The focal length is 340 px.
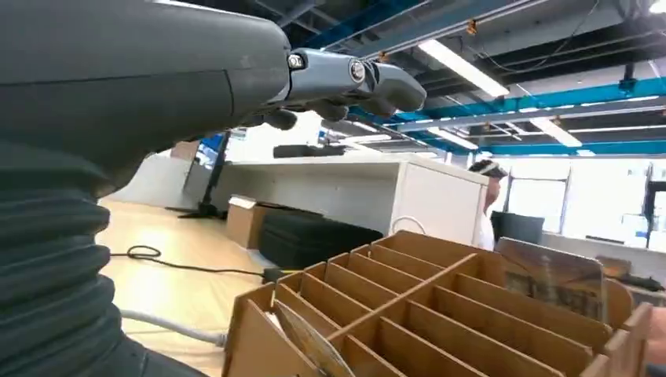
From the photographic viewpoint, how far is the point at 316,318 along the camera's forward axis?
22.0 cm
